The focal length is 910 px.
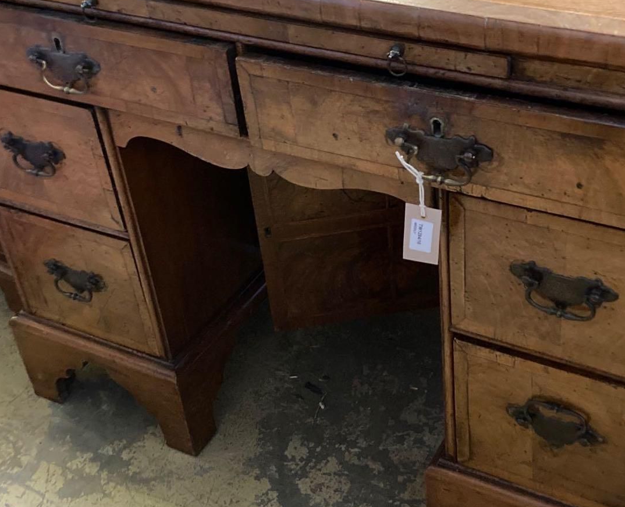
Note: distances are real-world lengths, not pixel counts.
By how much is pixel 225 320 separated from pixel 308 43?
0.74 meters

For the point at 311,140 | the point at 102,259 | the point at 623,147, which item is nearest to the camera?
the point at 623,147

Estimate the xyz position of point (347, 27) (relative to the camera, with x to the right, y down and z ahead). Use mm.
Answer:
(38, -246, 980)

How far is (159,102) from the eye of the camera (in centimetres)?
118

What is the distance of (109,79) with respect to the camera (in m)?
1.21

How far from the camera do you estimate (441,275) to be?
113 centimetres

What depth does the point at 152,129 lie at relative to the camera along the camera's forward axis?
124 cm

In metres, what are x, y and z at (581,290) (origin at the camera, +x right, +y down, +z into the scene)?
(0.30, 0.04, 1.01)

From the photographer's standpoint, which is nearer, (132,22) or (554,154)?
(554,154)

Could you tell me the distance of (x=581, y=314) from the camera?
1033 mm

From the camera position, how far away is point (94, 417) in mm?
1737

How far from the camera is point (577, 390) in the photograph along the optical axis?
1.10 m

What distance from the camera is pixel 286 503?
1.52 m

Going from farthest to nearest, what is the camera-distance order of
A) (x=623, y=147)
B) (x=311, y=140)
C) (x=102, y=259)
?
(x=102, y=259) → (x=311, y=140) → (x=623, y=147)

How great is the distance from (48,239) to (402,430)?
2.25 ft

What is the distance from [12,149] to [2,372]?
634 mm

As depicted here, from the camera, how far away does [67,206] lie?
143 cm

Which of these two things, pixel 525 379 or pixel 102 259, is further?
pixel 102 259

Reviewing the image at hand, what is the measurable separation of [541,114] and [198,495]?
37.5 inches

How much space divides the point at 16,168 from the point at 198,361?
433mm

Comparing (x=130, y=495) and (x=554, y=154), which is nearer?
(x=554, y=154)

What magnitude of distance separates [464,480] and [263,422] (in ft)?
1.63

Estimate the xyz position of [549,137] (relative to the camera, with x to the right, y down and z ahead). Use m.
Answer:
(0.24, -0.12, 0.91)
